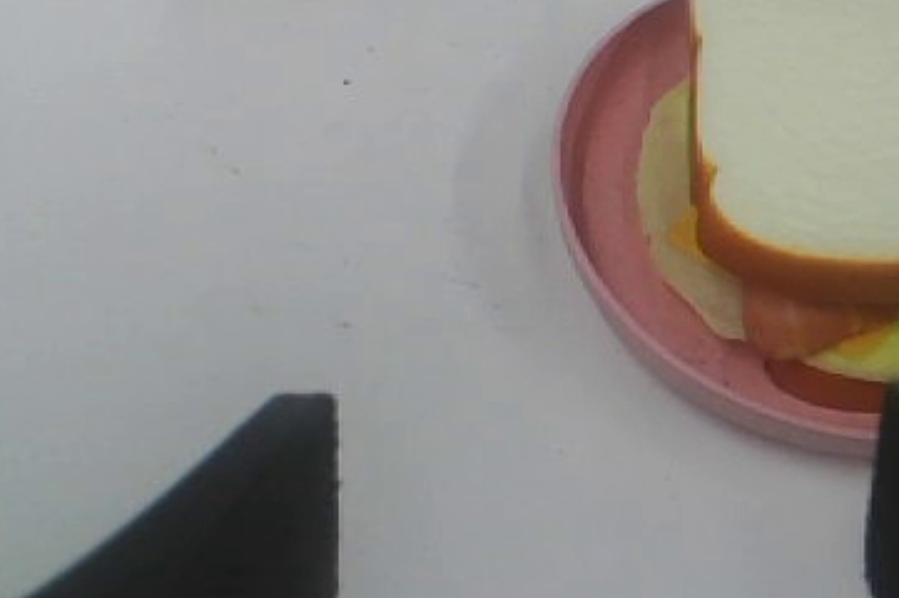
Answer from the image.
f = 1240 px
Does the end effector need a leftward or rightward shift to align with the sandwich at (845, 150)? Tell me briefly. -> Should be right.
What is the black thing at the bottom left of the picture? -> A gripper finger
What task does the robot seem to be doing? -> Possibly making a sandwich
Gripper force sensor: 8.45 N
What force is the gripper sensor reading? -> The gripper force sensor reads 8.45 N.
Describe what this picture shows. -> A pink plate with bread and colourful fillings sits at the right on a white surface, with dark gripper fingers at the bottom.
Project the fingertip-to-round pink plate at (603, 138) vector onto the approach axis: how long is it? Tell me briefly. -> Around 320 millimetres forward.
